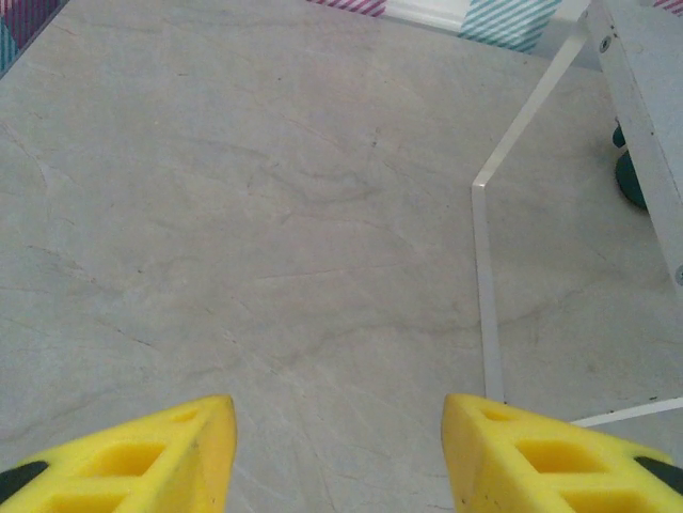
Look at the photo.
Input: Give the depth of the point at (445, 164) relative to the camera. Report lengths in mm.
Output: 366 mm
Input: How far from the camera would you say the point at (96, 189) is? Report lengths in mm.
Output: 306 mm
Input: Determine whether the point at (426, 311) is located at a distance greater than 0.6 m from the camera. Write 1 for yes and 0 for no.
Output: 0
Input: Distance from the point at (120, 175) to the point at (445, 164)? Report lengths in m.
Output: 0.265 m
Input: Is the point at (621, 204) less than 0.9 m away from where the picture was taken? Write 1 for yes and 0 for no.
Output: 1
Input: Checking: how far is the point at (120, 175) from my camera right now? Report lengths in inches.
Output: 12.4 in
